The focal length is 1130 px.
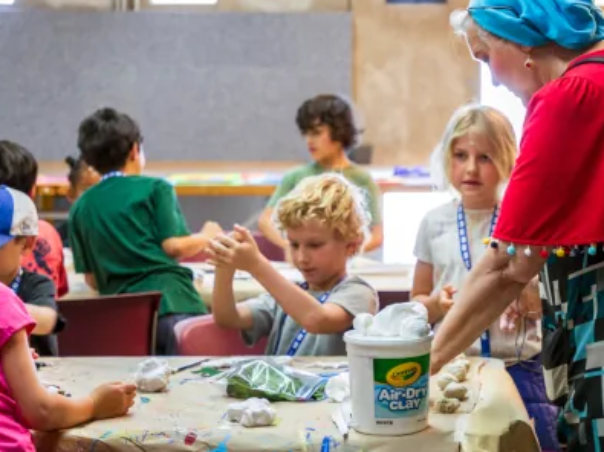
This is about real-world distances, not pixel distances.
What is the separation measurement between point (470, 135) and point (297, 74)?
6814mm

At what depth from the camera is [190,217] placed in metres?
7.99

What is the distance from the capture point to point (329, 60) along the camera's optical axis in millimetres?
9422

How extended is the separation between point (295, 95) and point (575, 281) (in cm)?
774

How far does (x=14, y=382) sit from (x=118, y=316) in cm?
122

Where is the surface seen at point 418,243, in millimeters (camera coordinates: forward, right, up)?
(2778, 286, -43)

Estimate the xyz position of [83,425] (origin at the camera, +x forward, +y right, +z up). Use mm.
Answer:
(1844, -352, -322)

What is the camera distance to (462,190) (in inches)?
106

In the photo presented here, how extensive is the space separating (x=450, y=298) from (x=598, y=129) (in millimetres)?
797

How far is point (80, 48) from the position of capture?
31.1ft

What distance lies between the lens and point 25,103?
949 centimetres

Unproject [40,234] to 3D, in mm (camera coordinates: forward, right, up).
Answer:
(3258, -744, -24)

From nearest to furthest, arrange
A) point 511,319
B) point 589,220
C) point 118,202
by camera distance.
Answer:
point 589,220, point 511,319, point 118,202

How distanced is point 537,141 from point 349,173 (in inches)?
112

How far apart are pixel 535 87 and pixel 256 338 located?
1.08 m

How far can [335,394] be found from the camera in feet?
6.38

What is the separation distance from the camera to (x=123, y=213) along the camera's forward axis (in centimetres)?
348

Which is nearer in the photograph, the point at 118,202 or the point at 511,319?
the point at 511,319

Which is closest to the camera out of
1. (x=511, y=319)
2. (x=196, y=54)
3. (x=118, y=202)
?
(x=511, y=319)

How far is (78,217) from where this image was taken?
11.6 ft

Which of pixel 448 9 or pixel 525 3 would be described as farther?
pixel 448 9

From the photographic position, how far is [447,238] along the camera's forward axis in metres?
2.72

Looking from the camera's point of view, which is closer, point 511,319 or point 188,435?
point 188,435
